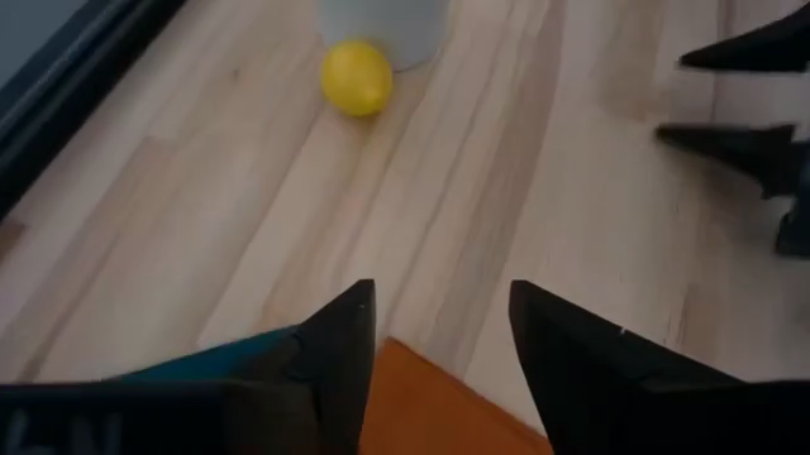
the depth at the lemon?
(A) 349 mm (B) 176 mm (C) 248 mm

C

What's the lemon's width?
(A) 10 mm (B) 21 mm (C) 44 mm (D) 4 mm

C

